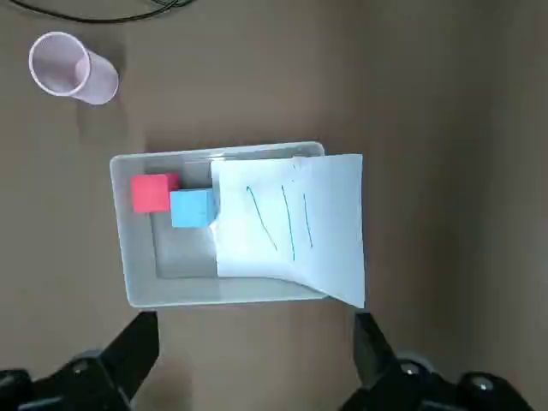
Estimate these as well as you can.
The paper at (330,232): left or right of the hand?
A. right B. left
A. right
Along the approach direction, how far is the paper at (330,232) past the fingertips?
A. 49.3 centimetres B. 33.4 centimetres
B. 33.4 centimetres
